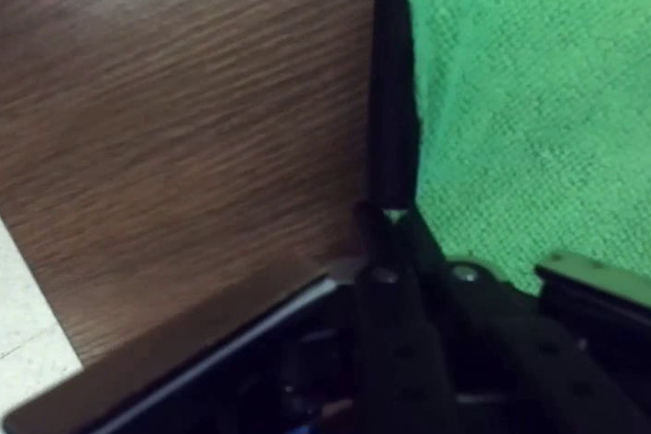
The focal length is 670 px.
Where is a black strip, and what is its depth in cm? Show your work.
Position in the image: (393, 101)
Edges: (369, 102), (415, 102)
Size in the image = 415 - 369 = 46 px
True size ≈ 1.1 cm
Depth = focal length × true size / size in the image = 670 × 1.1 / 46 = 16.0 cm
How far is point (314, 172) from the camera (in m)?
0.200
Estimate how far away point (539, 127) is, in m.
0.191
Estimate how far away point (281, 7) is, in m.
0.189
